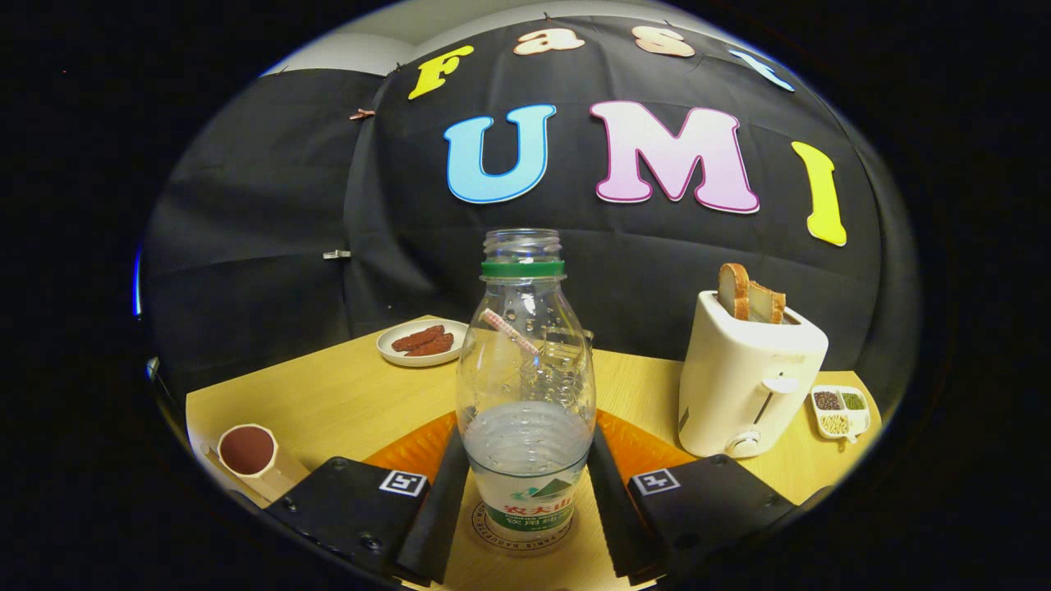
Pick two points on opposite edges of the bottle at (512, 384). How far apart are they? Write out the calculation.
Physical size ≈ 5.5 cm
Edge pixels: (457, 384), (594, 384)
Size in the image = 594 − 457 = 137 px
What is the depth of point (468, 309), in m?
0.733
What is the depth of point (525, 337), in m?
0.093
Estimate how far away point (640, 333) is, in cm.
52.8
